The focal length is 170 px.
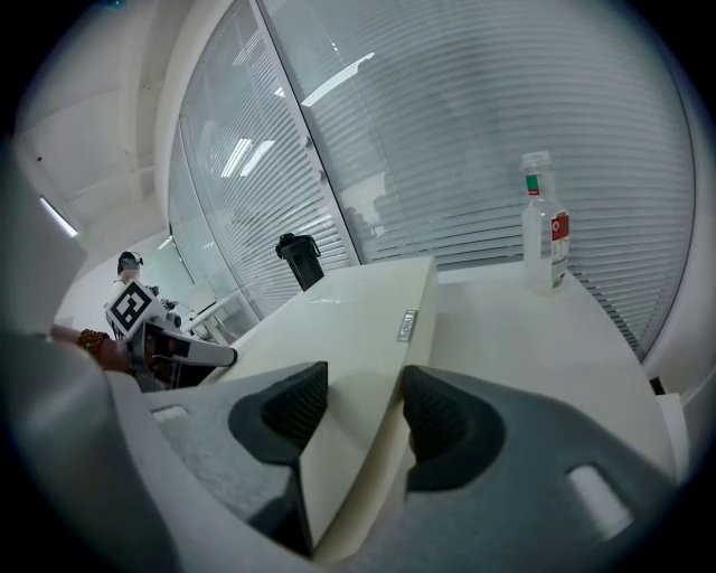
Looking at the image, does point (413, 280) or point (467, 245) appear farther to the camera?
point (467, 245)

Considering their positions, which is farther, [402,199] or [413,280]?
[402,199]

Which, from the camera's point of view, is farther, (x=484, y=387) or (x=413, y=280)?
(x=413, y=280)

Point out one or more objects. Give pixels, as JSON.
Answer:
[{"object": "board", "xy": [359, 301]}]

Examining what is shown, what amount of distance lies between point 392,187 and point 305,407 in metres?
0.435

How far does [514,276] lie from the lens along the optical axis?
10.34 inches

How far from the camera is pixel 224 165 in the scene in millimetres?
612

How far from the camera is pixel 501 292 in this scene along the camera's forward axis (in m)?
0.247

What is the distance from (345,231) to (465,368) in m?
0.428

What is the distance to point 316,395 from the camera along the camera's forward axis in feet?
0.305

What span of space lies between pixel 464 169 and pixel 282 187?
0.561 metres

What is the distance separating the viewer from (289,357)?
13.8 cm

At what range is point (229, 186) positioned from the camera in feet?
2.184

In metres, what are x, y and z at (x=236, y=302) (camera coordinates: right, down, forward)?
(-1.093, 0.179, 1.315)

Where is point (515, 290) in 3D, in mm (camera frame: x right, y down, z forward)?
(273, 14, 234)

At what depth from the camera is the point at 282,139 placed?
42.8cm

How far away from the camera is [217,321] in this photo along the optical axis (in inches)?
59.14

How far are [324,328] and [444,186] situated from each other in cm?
37.6
